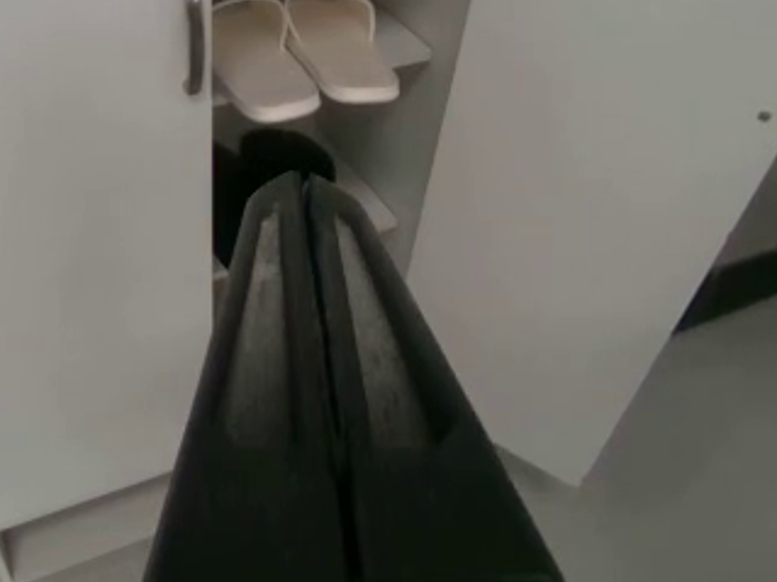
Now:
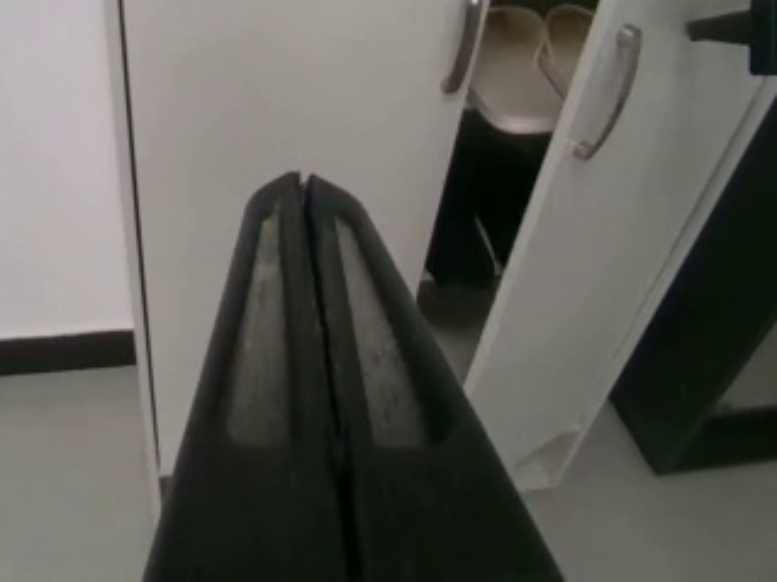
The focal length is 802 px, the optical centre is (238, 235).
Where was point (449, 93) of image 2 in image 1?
[192, 95]
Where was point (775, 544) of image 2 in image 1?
[593, 455]
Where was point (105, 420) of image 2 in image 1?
out of view
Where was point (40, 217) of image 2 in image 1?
out of view
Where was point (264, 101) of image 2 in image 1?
out of view
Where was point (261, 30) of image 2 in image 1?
out of view
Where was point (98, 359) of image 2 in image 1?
out of view
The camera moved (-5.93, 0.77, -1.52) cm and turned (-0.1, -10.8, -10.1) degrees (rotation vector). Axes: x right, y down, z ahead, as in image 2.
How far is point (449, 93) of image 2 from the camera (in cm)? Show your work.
Match in image 1: (192, 95)
Lens distortion: small
Without the rotation = (192, 95) rotated by (0.1, 10.8, 10.1) degrees = (369, 100)
Disparity in x = 369 - 449 = -80 px
Pixels from centre = 369 - 238 = 131 px
Depth = (focal length * move right - pixels from centre * move ahead) / disparity = (802 * (-5.93) - 131 * (-1.52)) / (-80) = (-4755.86 - (-199.12)) / (-80) = -4556.74 / (-80) = 57.0 cm
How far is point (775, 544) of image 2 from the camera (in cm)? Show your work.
Match in image 1: (593, 455)
Lens distortion: too large to triangulate
Depth by eye ~ 101.1 cm
